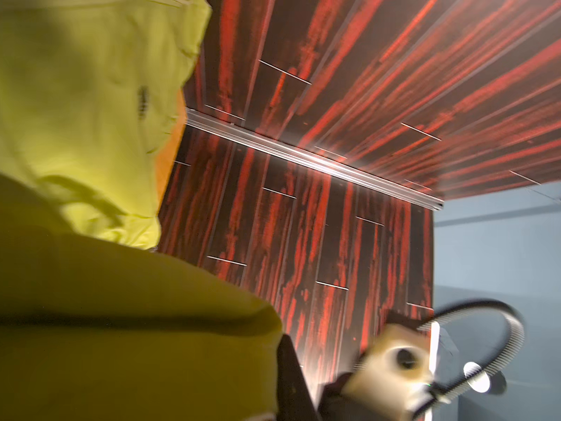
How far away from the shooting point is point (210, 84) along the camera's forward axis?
0.565m

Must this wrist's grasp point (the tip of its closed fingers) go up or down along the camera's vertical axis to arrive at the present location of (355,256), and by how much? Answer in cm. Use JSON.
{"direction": "down", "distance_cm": 9.1}

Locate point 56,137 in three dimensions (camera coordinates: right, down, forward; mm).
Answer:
(-154, -47, 157)

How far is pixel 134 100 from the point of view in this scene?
208 mm

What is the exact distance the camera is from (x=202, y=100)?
0.632m

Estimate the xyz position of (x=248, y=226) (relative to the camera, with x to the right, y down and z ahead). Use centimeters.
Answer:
(-9.6, 4.7, 70.4)

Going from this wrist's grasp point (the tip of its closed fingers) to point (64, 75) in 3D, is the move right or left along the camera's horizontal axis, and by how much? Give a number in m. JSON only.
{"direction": "left", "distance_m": 0.132}

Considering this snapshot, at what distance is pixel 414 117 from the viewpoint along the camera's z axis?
0.524 metres

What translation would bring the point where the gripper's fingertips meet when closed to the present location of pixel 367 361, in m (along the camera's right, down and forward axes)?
(0.082, 0.075, 0.121)

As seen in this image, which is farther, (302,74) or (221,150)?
(221,150)

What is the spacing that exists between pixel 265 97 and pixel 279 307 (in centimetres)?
53.2

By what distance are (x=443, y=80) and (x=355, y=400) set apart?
477mm

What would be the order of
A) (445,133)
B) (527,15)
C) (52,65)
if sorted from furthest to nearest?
1. (445,133)
2. (527,15)
3. (52,65)

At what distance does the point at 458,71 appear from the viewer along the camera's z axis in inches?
15.87

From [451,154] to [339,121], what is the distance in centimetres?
29.7

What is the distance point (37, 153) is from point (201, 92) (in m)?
0.511

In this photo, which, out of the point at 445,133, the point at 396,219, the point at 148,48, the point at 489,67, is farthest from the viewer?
the point at 396,219

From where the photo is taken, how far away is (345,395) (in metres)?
0.218

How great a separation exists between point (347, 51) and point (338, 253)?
20.99 inches

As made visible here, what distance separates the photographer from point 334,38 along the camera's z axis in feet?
1.284

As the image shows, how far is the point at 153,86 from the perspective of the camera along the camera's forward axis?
26.6 centimetres

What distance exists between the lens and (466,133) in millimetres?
538

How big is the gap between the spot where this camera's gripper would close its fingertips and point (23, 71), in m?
0.190

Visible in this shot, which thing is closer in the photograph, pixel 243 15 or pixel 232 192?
pixel 243 15

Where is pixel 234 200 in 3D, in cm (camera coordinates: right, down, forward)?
(-14.0, -2.6, 70.5)

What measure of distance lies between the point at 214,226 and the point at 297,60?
0.442 metres
